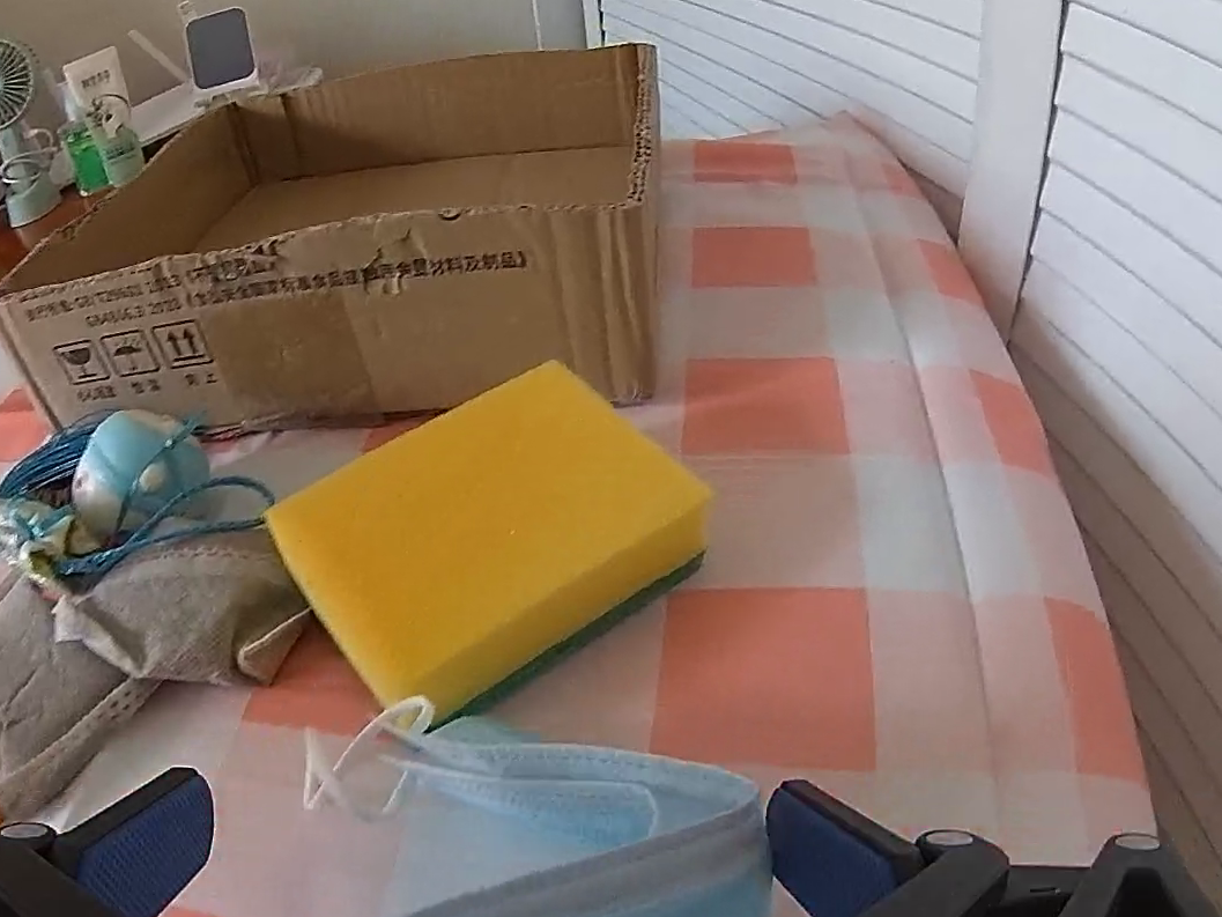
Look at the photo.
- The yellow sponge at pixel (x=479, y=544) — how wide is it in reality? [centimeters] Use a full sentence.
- To fit around the yellow sponge at pixel (x=479, y=544), the fingers should spread 9.8 centimeters.
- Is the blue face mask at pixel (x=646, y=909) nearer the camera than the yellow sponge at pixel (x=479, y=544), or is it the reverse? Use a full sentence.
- The nearer to the camera, of the blue face mask at pixel (x=646, y=909) and the yellow sponge at pixel (x=479, y=544), is the blue face mask.
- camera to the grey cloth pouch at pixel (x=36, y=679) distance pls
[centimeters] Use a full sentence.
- The estimated depth of the grey cloth pouch at pixel (x=36, y=679) from the camera is 23.2 centimeters.
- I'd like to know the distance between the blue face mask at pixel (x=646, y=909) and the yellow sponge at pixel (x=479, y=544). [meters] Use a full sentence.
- In the real scene, the blue face mask at pixel (x=646, y=909) and the yellow sponge at pixel (x=479, y=544) are separated by 0.109 meters, point to point.
